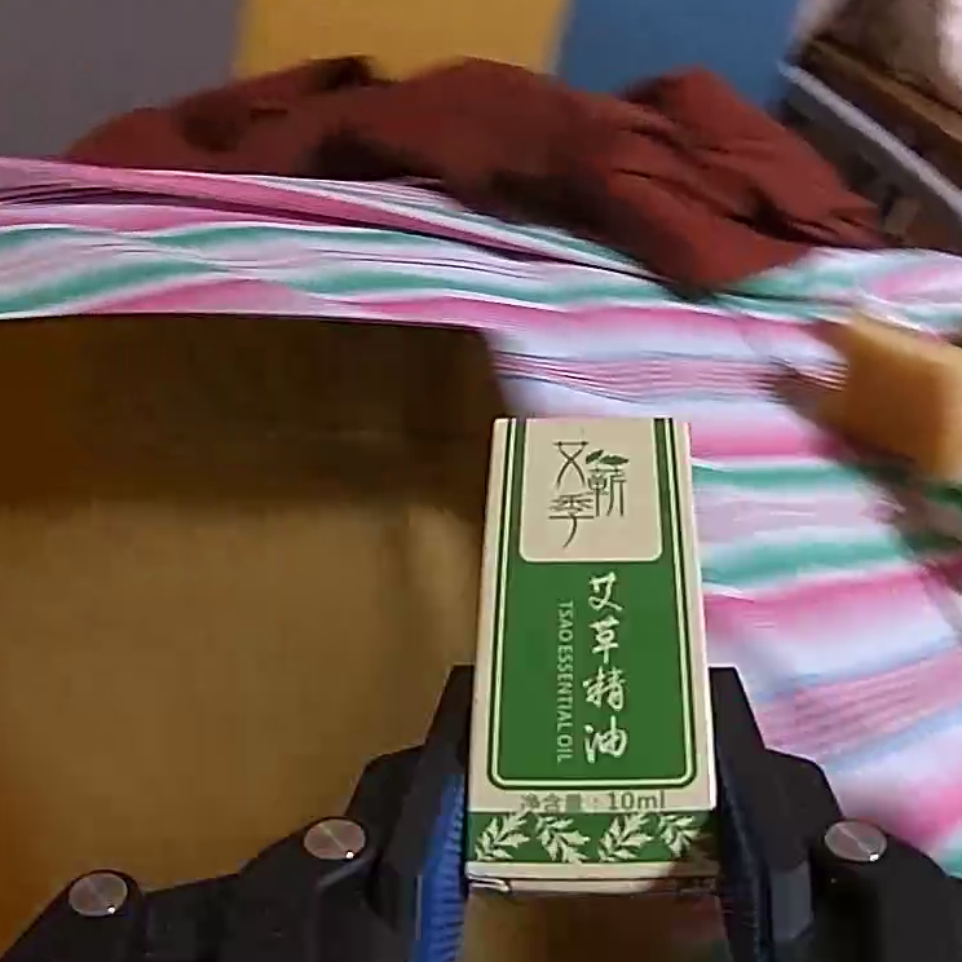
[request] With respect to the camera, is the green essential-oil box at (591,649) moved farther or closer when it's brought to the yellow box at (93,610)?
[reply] Farther
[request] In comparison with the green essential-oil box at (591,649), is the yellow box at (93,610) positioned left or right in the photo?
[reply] Left
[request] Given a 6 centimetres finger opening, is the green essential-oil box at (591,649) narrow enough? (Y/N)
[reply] Y
